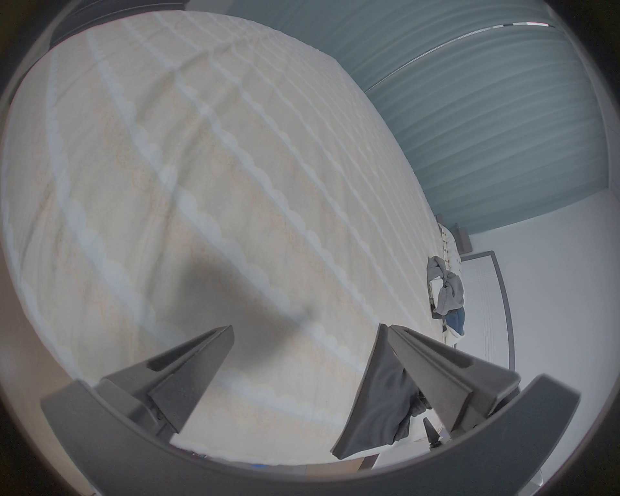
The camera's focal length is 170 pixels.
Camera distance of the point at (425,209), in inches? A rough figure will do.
34 inches
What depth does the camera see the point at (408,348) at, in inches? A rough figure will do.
3 inches
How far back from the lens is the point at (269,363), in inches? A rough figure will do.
5 inches
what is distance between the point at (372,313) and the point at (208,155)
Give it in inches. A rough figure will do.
11 inches
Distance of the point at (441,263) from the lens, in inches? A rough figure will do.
22 inches
